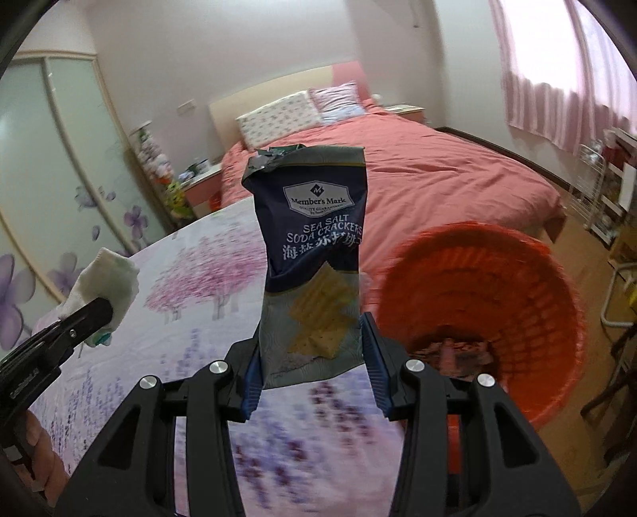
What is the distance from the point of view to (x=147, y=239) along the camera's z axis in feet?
5.73

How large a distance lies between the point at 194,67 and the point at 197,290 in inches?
90.38

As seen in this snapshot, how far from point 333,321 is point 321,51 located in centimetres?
254.2

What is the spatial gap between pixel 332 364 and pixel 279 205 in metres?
0.07

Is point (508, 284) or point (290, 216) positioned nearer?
point (290, 216)

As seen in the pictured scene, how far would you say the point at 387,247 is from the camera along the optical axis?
64.9 cm

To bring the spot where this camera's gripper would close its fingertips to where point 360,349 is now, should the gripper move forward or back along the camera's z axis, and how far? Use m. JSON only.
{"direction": "back", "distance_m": 0.035}

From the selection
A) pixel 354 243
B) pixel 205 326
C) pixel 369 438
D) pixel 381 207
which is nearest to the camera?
pixel 354 243

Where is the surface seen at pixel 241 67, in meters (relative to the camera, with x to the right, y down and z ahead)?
(-0.690, -1.715, 1.612)

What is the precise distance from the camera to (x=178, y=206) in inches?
79.77

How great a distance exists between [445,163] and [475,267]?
0.84 meters

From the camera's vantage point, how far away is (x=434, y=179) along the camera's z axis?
860mm

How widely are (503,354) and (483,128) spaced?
2.72m

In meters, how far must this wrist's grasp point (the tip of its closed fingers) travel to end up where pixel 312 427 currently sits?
0.10

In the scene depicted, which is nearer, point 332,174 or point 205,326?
point 332,174

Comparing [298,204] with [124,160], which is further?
[124,160]

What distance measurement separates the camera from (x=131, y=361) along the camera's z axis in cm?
24.3

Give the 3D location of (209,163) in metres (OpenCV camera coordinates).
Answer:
(-0.996, -0.879, 1.963)

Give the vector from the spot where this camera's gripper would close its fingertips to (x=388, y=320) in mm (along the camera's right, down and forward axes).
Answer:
(86, 40, 163)

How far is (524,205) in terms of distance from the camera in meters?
0.64

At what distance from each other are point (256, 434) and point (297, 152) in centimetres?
20.5

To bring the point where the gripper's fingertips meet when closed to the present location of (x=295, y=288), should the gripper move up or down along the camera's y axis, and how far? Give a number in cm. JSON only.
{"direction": "up", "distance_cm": 2.5}

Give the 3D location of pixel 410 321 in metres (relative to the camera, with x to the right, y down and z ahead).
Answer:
(0.143, 0.097, 0.355)

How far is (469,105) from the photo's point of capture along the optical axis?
1.94 m

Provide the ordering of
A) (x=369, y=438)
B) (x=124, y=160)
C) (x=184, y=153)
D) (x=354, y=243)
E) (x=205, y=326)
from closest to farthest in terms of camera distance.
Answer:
1. (x=354, y=243)
2. (x=369, y=438)
3. (x=205, y=326)
4. (x=124, y=160)
5. (x=184, y=153)

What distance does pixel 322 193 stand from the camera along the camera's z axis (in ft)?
0.31

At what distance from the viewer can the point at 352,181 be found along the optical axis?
0.326 ft
